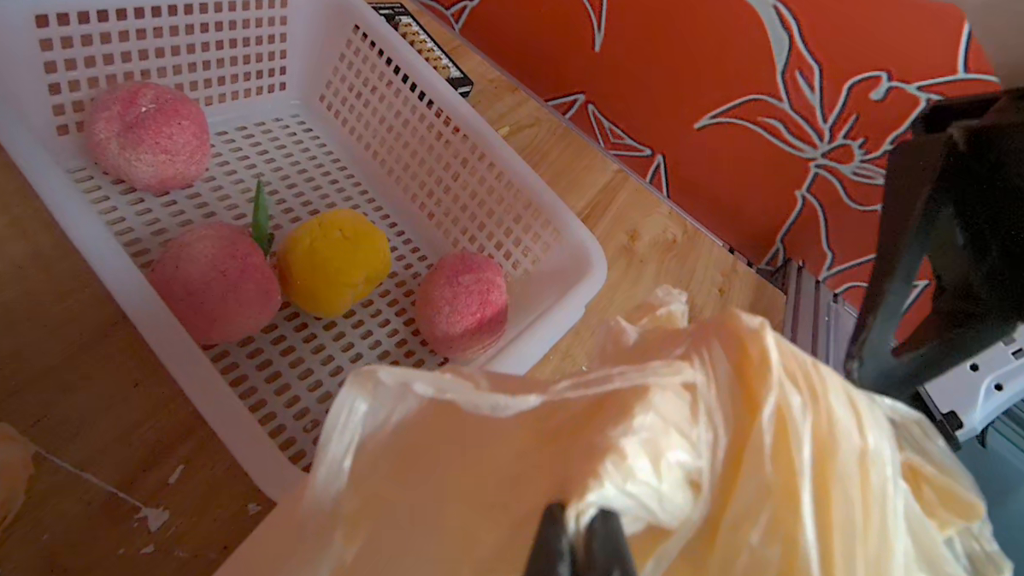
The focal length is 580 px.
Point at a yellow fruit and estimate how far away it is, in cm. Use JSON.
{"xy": [333, 252], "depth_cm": 36.7}
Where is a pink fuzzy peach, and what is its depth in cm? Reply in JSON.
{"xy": [145, 121], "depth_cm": 36.3}
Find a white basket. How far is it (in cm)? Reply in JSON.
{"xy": [333, 113], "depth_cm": 51.0}
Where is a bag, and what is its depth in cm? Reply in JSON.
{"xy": [795, 498], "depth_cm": 10.4}
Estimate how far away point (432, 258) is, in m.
0.478
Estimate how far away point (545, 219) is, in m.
0.443
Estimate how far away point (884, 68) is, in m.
0.656
